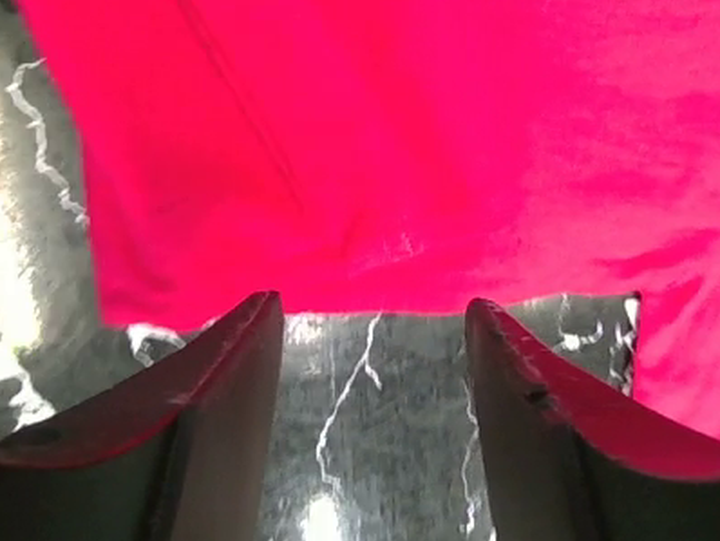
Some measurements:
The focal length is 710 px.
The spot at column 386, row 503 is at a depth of 10.0 in.
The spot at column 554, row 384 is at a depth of 3.8 in.
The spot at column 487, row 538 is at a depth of 10.8 in.
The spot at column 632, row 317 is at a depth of 10.1 in.
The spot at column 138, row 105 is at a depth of 7.0 in.
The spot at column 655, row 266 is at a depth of 9.6 in.
